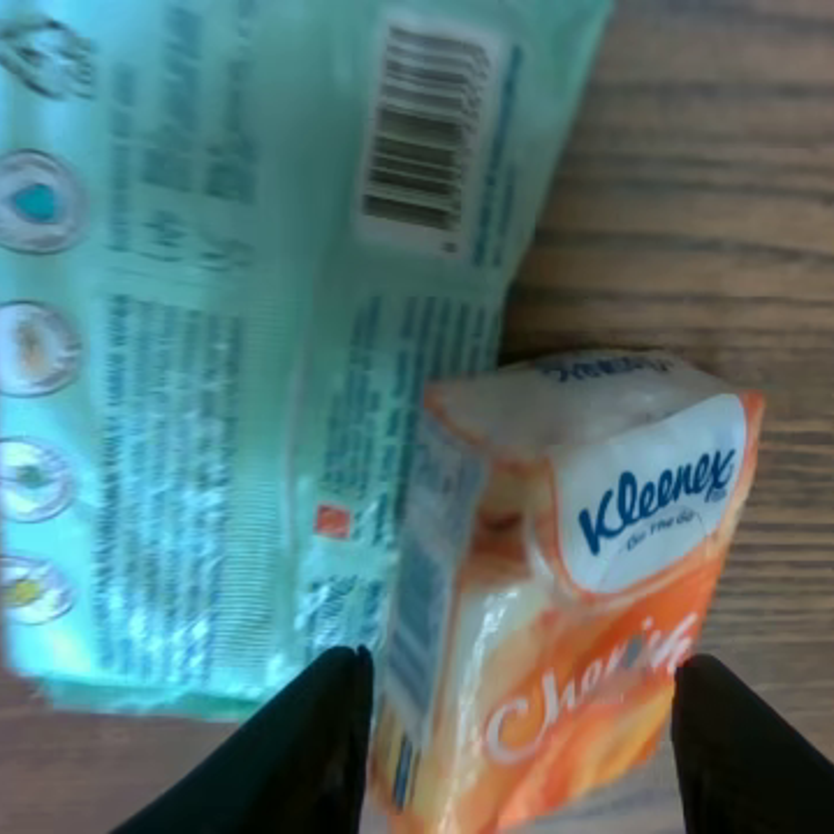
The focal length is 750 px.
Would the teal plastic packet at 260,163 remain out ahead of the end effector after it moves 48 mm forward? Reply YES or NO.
NO
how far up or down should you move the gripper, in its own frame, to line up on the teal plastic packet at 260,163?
Up: 60 mm
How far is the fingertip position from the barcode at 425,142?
71 mm
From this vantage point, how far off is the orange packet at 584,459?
92 mm
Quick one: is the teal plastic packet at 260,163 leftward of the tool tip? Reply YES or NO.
YES
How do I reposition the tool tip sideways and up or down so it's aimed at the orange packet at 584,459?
Right: 7 mm, up: 28 mm
